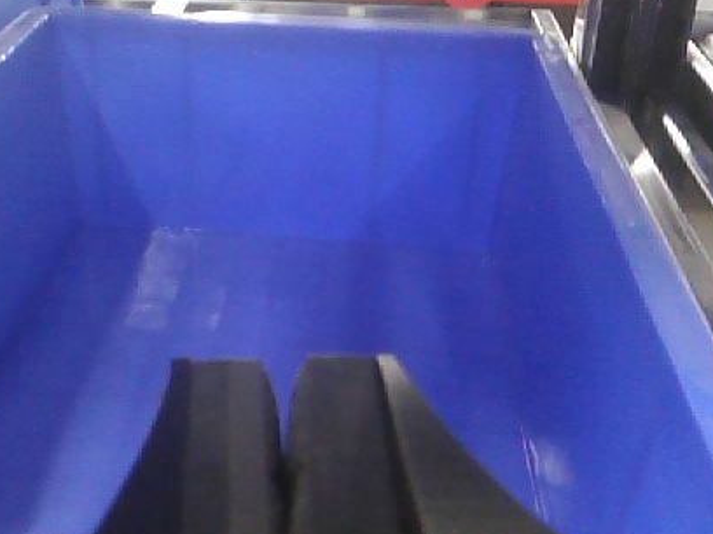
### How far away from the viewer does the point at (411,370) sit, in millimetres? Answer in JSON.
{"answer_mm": 542}

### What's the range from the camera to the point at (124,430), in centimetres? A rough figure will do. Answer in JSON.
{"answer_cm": 48}

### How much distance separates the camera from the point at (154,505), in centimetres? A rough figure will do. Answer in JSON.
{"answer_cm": 9}

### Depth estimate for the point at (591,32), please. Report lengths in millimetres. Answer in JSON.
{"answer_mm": 902}

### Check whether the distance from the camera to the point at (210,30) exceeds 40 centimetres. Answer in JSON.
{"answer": true}

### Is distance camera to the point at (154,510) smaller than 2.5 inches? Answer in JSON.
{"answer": false}

